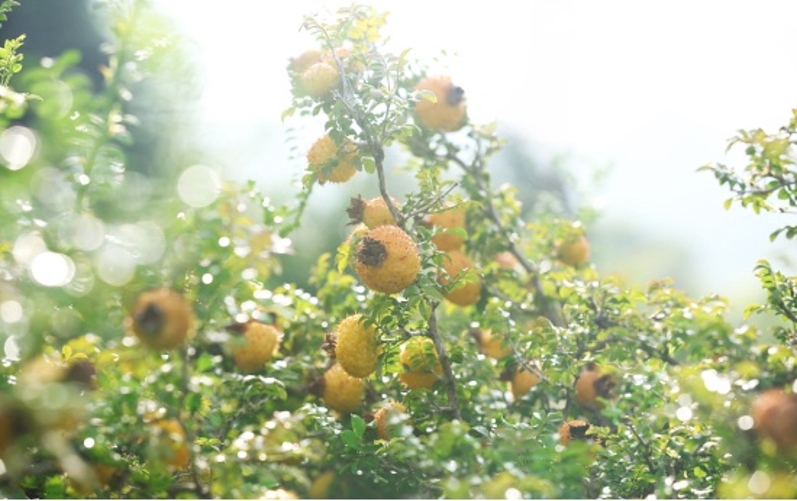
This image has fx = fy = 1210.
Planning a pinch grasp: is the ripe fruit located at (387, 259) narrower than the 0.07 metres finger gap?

Yes.

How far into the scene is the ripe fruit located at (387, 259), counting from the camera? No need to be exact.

25 inches.

